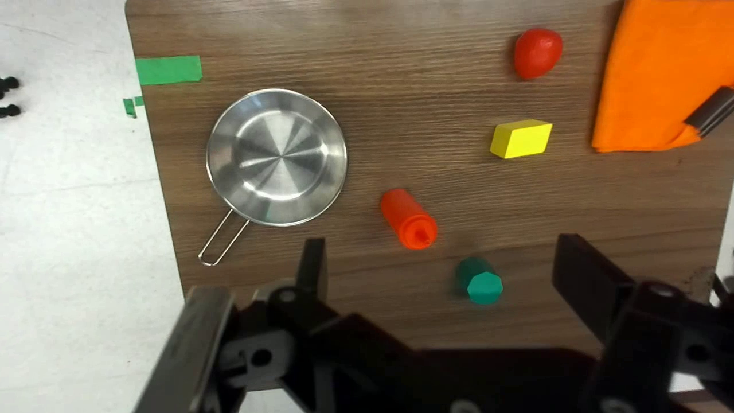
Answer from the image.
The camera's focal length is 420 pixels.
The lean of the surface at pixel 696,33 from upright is 86 degrees.
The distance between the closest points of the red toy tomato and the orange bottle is 163 millimetres.
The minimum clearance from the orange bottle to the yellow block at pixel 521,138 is 97 millimetres.
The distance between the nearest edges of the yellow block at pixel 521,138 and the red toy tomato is 41 millimetres.
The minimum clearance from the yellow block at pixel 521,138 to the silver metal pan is 153 millimetres.
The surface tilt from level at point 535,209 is 0 degrees.
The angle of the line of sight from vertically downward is 18 degrees.
